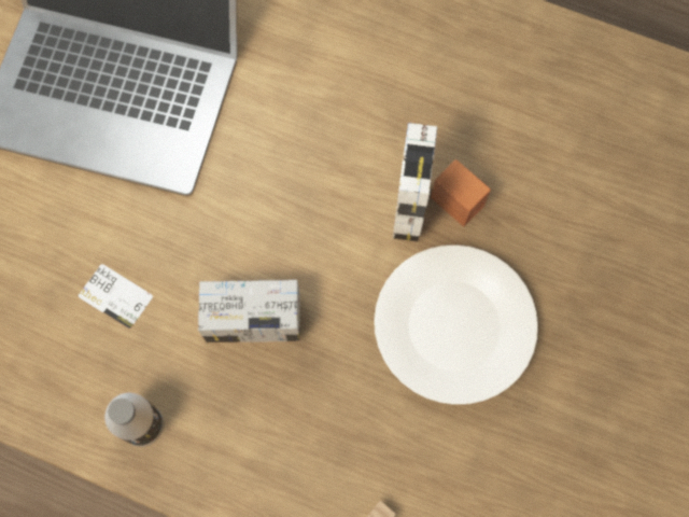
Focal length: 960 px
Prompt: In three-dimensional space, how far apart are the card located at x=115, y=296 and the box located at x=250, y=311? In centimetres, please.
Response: 21 centimetres.

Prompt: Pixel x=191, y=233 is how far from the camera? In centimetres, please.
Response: 132 centimetres.

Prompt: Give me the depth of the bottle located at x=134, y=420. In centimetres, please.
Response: 114 centimetres.

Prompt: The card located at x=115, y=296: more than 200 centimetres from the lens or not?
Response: No.

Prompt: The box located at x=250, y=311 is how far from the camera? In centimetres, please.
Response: 122 centimetres.

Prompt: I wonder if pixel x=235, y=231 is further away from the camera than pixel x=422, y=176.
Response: Yes.

